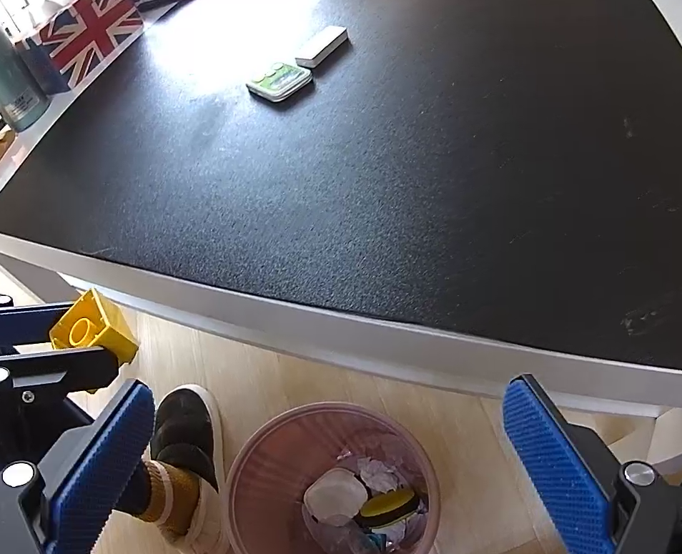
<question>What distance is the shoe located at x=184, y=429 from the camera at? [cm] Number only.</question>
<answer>60.4</answer>
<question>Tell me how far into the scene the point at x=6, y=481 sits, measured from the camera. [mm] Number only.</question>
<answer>60</answer>
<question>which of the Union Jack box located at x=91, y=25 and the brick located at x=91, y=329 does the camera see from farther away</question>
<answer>Union Jack box</answer>
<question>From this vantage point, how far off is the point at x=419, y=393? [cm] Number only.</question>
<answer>62.9</answer>
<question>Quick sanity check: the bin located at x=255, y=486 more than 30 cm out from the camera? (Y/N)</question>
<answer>Y.</answer>
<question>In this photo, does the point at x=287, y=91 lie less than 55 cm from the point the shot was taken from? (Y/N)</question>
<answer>Y.</answer>
